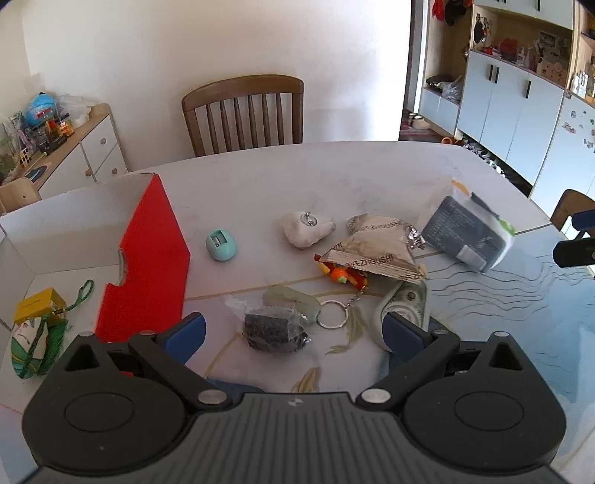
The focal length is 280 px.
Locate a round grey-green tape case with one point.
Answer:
(404, 307)

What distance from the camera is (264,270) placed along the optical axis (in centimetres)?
28.1

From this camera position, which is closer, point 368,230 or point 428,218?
point 368,230

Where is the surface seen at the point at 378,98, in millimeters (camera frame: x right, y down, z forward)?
(383, -678, 1090)

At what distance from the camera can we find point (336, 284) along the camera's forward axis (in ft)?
0.87

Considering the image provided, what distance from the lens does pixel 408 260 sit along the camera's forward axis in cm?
23.5

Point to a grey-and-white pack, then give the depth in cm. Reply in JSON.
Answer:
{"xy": [465, 232], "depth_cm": 26.4}

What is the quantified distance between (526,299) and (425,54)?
2962mm

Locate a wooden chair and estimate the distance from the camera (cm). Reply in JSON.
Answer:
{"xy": [244, 111], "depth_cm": 97.3}

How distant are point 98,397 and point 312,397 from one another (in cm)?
5.4

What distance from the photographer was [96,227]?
246 millimetres

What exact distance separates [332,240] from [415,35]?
9.875ft

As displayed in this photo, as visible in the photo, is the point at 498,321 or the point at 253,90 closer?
the point at 498,321

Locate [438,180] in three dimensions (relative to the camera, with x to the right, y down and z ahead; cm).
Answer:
(23.2, -10.8, 39.7)

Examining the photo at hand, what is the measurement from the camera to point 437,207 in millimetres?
279

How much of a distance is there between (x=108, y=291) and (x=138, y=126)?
1.09 meters

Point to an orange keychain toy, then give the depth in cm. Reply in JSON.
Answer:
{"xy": [342, 276], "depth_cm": 25.2}

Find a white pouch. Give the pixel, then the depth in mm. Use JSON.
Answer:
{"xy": [307, 228], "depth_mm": 286}

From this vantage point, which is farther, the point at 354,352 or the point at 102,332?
the point at 354,352

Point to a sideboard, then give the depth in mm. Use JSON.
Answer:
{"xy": [74, 149], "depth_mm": 605}

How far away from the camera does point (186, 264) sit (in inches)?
10.91

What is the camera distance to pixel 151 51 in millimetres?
741

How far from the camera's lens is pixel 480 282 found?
256 millimetres
